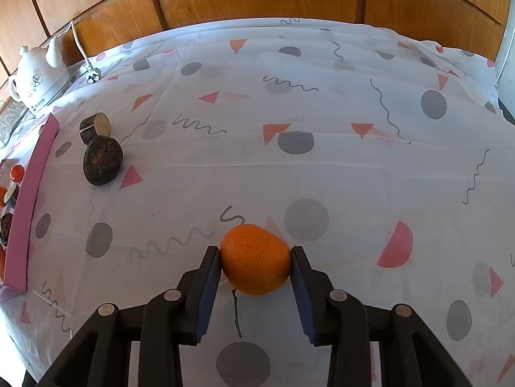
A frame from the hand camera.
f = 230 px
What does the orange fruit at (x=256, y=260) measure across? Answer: 3.9 cm.
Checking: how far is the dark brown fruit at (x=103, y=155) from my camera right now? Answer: 17.7 cm.
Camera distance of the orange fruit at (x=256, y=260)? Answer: 10.6 cm.
